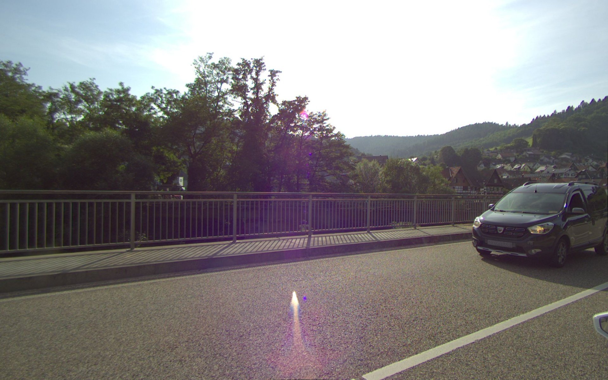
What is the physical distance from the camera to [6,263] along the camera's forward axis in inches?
961

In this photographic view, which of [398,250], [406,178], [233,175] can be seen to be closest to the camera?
[398,250]

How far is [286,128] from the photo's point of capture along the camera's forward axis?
139ft

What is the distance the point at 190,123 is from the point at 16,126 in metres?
13.8

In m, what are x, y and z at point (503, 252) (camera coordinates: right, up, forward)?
(4.99, -1.45, 7.88)

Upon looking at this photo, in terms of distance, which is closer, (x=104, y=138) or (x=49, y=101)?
(x=104, y=138)

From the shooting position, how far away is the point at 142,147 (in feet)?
128

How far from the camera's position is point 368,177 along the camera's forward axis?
2458 inches

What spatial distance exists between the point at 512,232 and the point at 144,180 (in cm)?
2779

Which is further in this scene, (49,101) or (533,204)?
(49,101)

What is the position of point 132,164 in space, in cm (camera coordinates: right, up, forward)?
(-1506, 233, 2705)

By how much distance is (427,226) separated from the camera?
37.2ft

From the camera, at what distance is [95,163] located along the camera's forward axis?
26.1 meters

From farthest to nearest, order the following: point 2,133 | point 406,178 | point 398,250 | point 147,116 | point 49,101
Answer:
point 406,178 → point 49,101 → point 147,116 → point 2,133 → point 398,250

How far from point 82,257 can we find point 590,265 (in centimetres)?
3316

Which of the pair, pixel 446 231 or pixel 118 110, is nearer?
pixel 446 231

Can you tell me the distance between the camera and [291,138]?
41417mm

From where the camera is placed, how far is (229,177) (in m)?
35.6

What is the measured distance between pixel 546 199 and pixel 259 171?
34570 mm

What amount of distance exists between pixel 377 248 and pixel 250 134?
34260 mm

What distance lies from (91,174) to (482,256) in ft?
93.4

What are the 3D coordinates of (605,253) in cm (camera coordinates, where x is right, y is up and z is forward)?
(765, -151, 796)

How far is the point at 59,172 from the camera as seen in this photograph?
80.9 feet
